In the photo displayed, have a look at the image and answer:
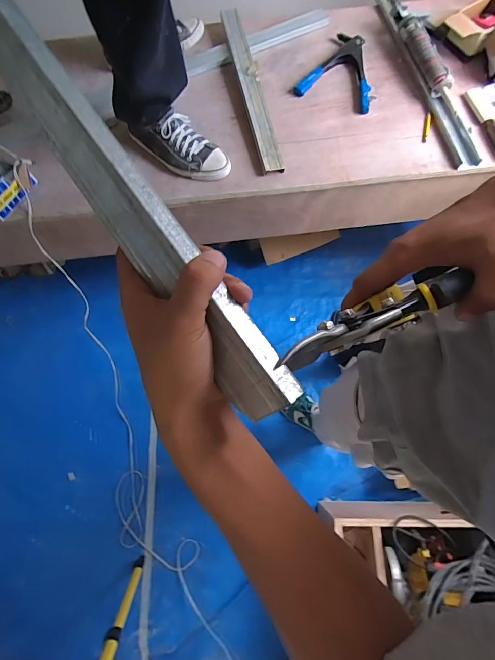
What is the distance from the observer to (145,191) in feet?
0.71

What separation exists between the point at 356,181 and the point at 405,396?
612 millimetres

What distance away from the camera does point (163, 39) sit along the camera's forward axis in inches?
25.86

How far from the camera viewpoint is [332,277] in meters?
1.55

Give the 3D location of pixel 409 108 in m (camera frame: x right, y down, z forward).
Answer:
(0.406, -0.563, 0.885)

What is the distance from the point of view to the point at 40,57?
0.719 ft

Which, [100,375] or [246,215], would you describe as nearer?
[246,215]

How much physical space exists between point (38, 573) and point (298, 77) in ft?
5.95

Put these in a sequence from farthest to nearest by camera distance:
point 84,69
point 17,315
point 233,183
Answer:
point 17,315 > point 84,69 > point 233,183

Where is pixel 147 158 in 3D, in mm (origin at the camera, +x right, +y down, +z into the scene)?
(-256, -438, 855)

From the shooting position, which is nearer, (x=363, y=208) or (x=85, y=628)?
(x=363, y=208)

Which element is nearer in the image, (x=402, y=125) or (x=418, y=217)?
(x=402, y=125)

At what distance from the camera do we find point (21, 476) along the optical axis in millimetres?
1355

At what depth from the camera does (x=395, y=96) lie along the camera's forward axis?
2.944 feet

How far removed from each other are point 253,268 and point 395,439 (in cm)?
116.5

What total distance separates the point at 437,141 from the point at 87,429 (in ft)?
4.86

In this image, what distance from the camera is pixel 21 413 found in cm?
138.9

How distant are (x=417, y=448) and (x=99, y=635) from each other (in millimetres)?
1366

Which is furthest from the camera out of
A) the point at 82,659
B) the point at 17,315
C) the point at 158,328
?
the point at 17,315

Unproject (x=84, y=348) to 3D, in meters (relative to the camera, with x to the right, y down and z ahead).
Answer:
(-0.673, 0.070, 1.426)

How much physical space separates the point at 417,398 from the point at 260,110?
794 mm

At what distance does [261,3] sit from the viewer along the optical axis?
1.00 metres

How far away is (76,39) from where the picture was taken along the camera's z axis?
978 millimetres
